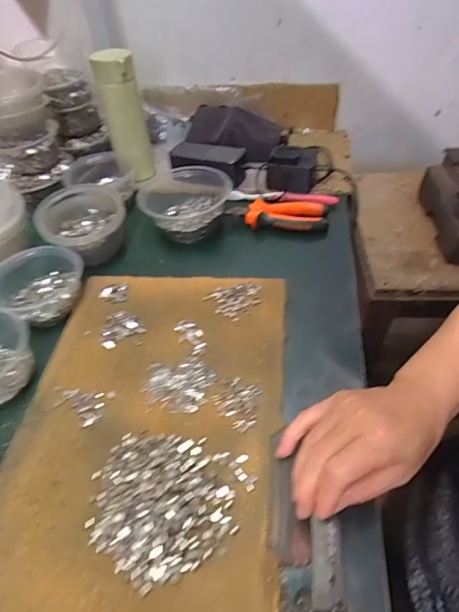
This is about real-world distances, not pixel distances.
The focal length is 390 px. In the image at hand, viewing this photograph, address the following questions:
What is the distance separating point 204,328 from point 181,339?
30 mm

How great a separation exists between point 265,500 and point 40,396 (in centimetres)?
25.6

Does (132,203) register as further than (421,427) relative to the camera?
Yes

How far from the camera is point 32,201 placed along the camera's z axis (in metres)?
0.617

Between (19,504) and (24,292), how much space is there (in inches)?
10.54

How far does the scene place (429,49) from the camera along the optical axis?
0.576m

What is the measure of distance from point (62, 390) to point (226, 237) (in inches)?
12.76

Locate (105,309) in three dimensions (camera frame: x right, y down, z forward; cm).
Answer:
(-15.7, 0.4, 49.2)

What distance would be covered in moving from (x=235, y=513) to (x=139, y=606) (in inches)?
3.73

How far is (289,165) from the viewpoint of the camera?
59.9 cm

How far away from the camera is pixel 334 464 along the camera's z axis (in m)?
0.282

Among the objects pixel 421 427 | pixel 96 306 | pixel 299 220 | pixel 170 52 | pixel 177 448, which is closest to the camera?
pixel 421 427

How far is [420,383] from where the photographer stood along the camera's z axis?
0.328m

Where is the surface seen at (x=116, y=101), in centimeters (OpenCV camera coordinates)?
(-17.6, -31.8, 60.3)

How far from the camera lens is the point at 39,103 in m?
0.590

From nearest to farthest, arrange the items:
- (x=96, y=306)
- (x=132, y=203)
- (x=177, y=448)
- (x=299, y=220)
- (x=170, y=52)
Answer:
(x=177, y=448) < (x=96, y=306) < (x=299, y=220) < (x=132, y=203) < (x=170, y=52)

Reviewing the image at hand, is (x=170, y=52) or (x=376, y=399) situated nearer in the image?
(x=376, y=399)

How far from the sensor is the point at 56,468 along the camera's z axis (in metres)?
0.366

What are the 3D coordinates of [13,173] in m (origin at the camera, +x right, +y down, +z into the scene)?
(-0.347, -0.212, 0.621)

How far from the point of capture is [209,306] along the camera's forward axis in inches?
19.04

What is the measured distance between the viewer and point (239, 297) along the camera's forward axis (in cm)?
48.4

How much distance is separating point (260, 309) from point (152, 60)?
592 mm

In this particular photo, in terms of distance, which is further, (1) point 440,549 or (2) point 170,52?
(2) point 170,52
